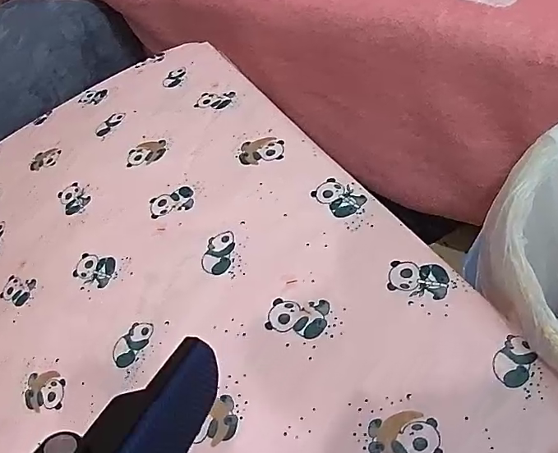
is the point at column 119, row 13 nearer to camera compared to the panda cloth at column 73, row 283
no

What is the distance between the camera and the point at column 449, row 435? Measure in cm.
Close to 21.4 cm.

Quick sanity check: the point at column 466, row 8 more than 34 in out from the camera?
no

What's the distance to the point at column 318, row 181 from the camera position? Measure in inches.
Around 13.3 in.

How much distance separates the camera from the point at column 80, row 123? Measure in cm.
Roughly 45.3 cm from the viewpoint.

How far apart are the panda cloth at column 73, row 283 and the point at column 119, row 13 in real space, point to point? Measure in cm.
50.0 cm or so.

